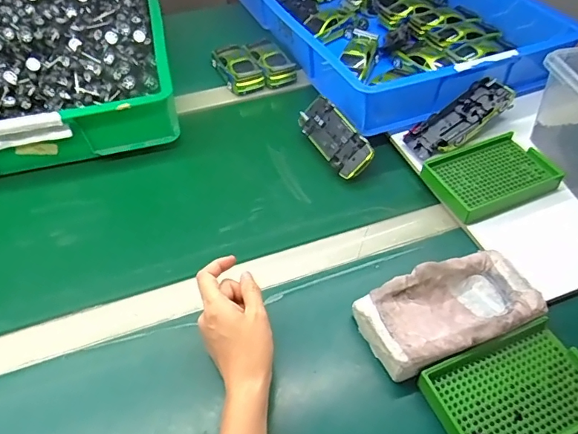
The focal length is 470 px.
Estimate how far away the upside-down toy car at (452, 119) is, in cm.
59.9
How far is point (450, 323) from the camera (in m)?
0.42
